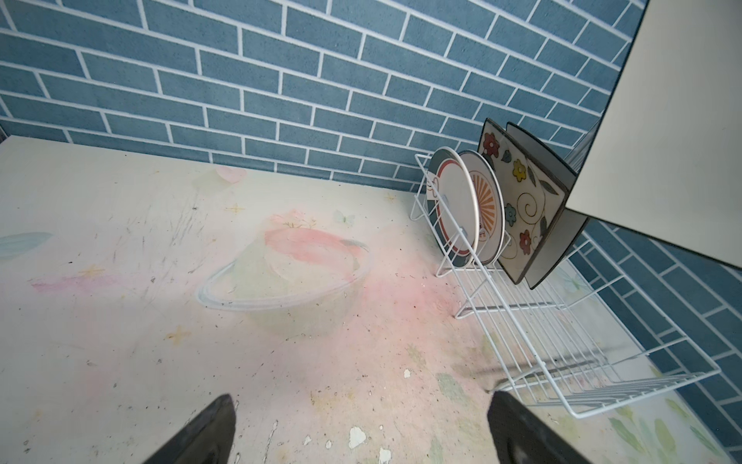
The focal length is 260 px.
[request] How far forward of the tool tip is the round plate near [449, 178], along the tool axis, in mm? Digits only.
[reply] 380
[request] How far should the hand move laterally to line up with the round plate near [449, 178], in mm? Digits only. Use signs: + is right.
[reply] 148
